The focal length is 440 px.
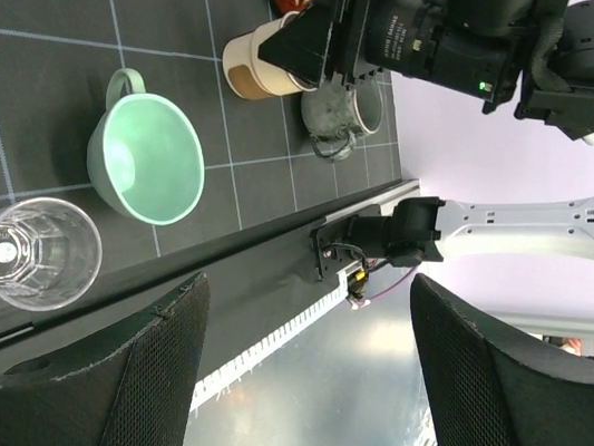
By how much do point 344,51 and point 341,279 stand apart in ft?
1.216

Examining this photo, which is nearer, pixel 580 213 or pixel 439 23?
pixel 439 23

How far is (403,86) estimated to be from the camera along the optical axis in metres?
0.842

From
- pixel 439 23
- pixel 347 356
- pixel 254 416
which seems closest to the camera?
pixel 439 23

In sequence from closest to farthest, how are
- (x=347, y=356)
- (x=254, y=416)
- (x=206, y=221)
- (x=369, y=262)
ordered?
(x=206, y=221)
(x=254, y=416)
(x=347, y=356)
(x=369, y=262)

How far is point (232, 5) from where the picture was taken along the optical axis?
47.2 cm

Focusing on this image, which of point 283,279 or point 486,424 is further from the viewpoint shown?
point 283,279

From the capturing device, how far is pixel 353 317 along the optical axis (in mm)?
667

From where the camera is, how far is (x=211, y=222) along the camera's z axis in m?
0.443

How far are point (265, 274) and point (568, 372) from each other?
1.484ft

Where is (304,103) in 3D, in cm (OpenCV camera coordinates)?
(1.0, -14.9, 54.4)

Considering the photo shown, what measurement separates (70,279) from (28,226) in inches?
2.16

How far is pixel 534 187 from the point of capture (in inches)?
30.50

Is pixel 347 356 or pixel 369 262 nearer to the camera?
pixel 347 356

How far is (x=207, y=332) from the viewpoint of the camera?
0.432 m

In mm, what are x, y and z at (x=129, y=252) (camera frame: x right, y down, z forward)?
(-139, 25, 371)

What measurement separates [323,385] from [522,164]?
52.9cm

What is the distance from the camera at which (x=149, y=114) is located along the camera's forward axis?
0.335 m

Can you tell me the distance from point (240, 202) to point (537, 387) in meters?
0.431

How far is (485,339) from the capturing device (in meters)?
0.085

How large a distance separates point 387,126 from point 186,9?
0.459 metres

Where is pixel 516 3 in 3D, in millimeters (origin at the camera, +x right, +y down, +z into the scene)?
(130, -130, 251)

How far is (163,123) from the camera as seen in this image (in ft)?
1.131
